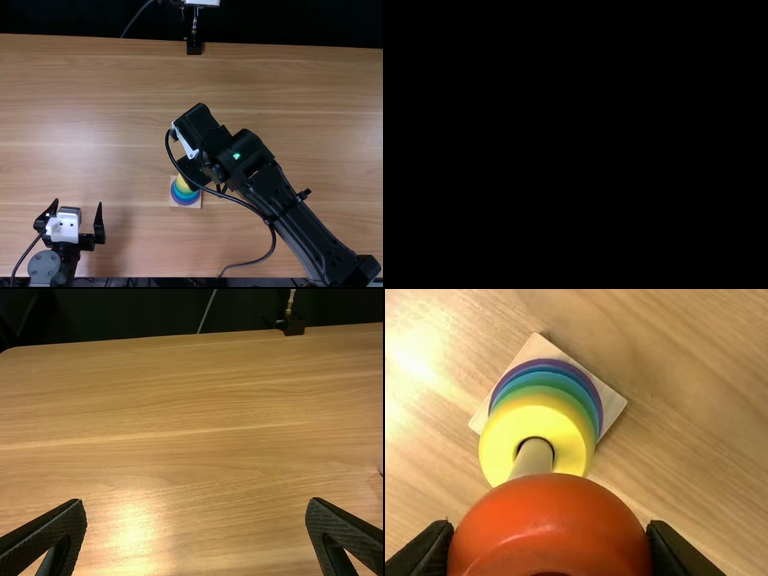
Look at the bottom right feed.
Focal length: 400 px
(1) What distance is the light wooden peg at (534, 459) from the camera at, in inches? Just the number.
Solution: 5.9
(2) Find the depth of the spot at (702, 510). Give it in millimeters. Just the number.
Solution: 324
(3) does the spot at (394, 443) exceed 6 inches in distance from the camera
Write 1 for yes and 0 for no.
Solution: 1
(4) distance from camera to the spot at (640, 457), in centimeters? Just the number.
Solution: 31.4
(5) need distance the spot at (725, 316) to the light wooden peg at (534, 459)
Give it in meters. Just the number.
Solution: 0.213
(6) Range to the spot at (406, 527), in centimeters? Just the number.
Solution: 31.9
